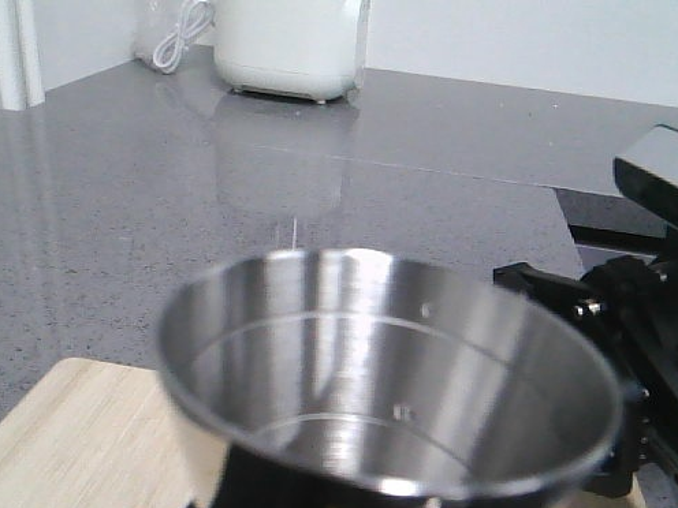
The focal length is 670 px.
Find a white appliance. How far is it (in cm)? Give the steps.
Pixel: (301, 48)
Endpoints: (215, 51), (364, 51)
Apparent size = 364 - 215 = 149 px
Actual size: about 20.5 cm
Distance = focal length * actual size / apparent size = 670 * 20.5 / 149 = 92.2 cm
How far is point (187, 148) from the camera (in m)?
0.719
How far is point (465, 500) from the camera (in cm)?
6.4
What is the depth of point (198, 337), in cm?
8.0
